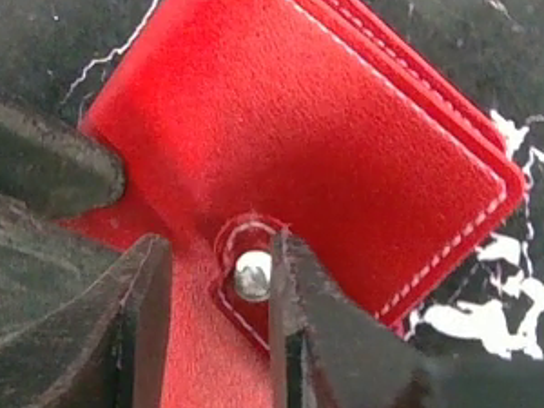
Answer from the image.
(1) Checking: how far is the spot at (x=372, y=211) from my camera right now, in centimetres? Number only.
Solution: 14.7
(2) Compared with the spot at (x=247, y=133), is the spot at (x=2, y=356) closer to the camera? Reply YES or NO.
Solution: YES.
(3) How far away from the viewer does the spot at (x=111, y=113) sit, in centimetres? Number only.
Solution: 16.4
